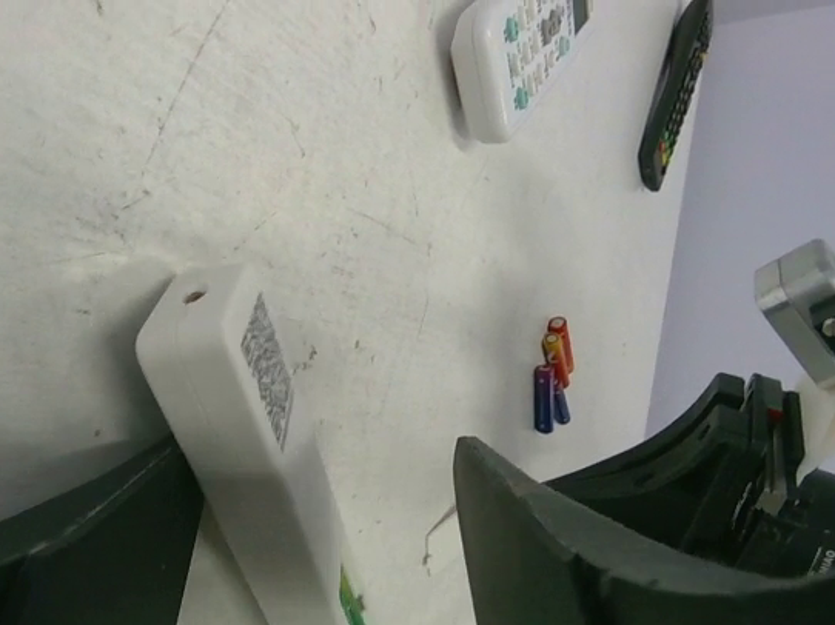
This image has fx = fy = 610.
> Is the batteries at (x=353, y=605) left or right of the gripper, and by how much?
Roughly 0.007 meters right for the batteries at (x=353, y=605).
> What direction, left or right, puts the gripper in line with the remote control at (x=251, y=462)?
Left, no doubt.
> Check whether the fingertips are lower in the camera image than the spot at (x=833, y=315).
Yes.
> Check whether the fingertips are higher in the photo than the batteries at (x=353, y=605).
Yes.
